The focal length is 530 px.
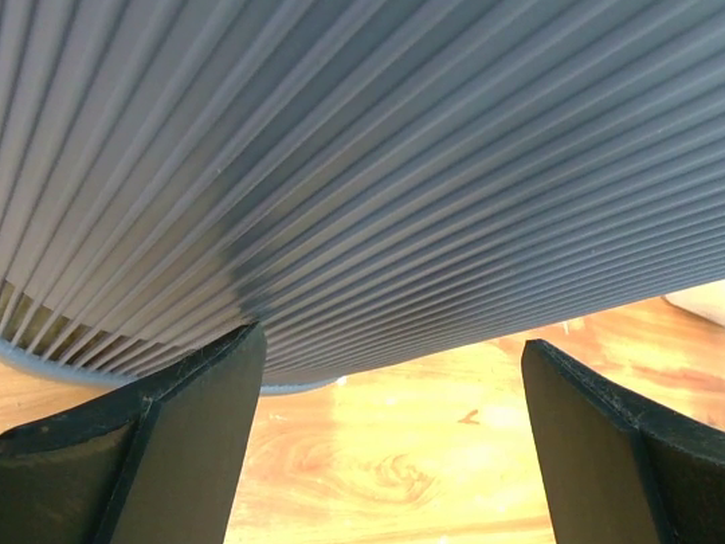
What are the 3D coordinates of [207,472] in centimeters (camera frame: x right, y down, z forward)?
(-3.2, 4.1, 10.9)

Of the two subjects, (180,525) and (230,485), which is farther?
(230,485)

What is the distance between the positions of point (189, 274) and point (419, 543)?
275 millimetres

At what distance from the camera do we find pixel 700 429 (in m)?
0.080

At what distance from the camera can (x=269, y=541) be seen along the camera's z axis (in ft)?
0.916

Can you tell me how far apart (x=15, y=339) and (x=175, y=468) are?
0.150 meters

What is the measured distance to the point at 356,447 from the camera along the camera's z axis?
1.061 feet

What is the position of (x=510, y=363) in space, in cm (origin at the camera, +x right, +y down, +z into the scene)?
(12.2, 7.5, 42.3)

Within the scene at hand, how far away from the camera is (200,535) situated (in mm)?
107

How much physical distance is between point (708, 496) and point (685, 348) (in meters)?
0.655

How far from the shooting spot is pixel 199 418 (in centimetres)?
10.4

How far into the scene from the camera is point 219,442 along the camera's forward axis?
116 millimetres

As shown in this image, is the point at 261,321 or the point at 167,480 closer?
the point at 167,480

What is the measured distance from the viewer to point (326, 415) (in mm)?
319

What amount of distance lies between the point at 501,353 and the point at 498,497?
10.9 cm

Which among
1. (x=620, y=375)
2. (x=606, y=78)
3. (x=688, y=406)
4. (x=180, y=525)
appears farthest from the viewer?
(x=688, y=406)

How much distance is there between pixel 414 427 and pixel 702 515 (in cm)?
30.4

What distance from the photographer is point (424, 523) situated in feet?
1.105

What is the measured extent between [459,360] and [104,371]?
0.247 m

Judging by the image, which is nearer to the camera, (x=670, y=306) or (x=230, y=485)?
(x=230, y=485)

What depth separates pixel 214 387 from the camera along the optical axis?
112 mm

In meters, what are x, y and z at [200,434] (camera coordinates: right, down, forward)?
(-0.032, 0.032, 0.105)

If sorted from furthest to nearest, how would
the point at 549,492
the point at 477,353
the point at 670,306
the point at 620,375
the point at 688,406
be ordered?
the point at 670,306 > the point at 688,406 > the point at 620,375 > the point at 477,353 > the point at 549,492
